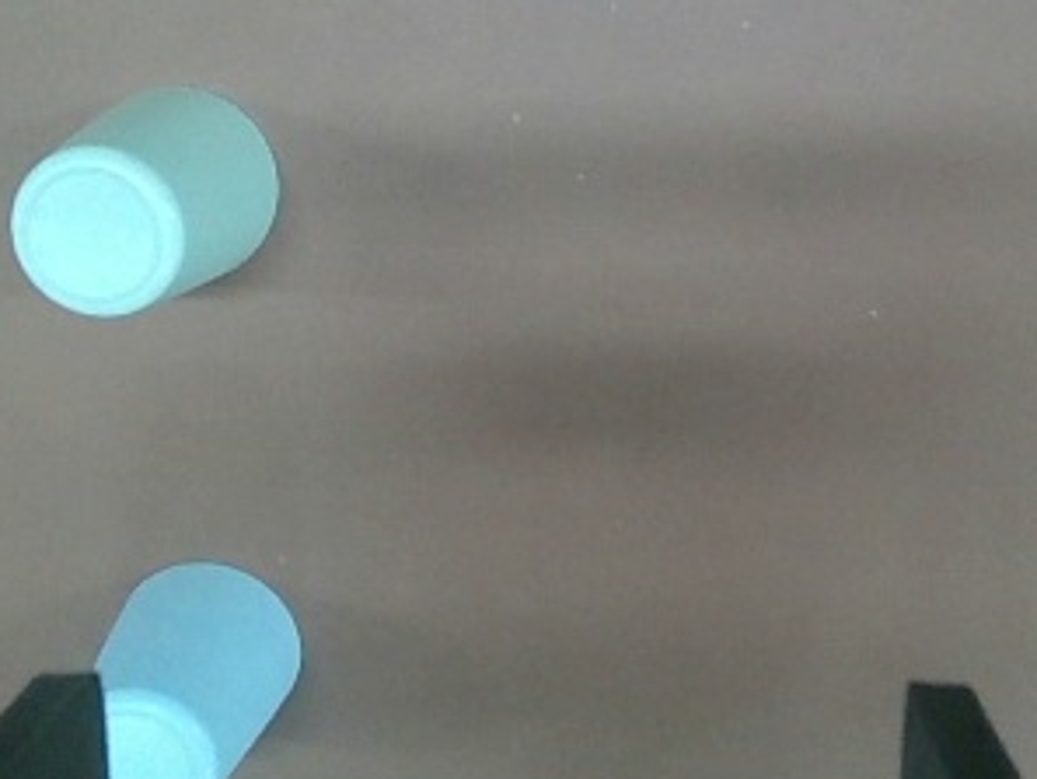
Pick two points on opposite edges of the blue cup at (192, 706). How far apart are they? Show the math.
True span ≈ 6.6 cm
Opposite edges: (103, 648), (251, 746)
Span in the image = √((251 − 103)² + (746 − 648)²) = 178 px
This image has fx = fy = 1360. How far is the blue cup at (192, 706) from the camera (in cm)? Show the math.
Depth = focal length × true span ÷ span in the image = 1360 × 6.6 ÷ 178 = 50.4 cm
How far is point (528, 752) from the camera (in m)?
0.560
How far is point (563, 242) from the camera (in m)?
0.512
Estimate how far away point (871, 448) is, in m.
0.528
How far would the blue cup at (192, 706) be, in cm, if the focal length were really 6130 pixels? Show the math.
Depth = focal length × true span ÷ span in the image = 6130 × 6.6 ÷ 178 = 227.3 cm
